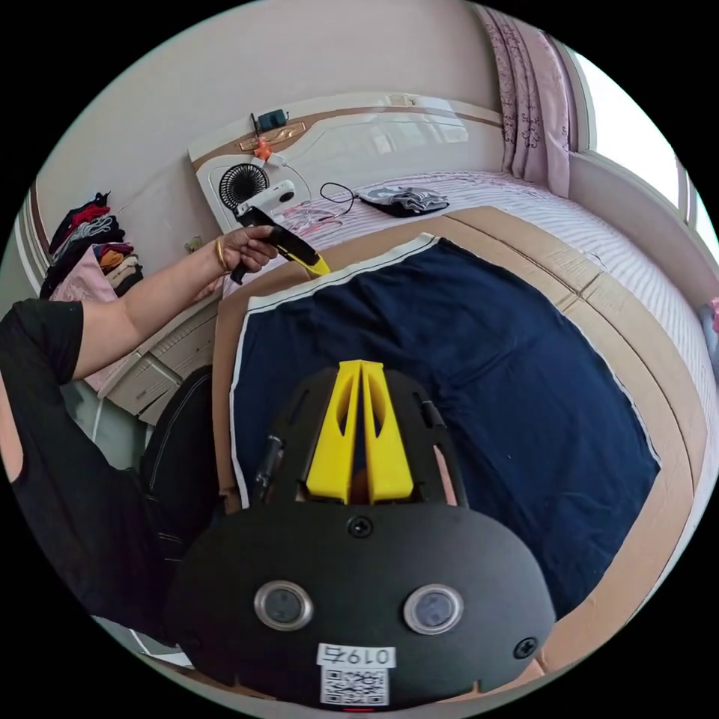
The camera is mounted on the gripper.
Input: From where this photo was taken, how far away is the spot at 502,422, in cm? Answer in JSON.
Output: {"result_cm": 25.8}
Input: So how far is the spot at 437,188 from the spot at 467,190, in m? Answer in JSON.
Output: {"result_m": 0.197}
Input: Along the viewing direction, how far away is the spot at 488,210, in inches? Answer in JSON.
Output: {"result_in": 27.9}
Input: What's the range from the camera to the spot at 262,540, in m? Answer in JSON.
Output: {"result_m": 0.040}
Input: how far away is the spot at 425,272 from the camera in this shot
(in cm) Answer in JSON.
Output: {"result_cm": 46.7}
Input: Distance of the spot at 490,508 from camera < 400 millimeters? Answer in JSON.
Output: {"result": true}
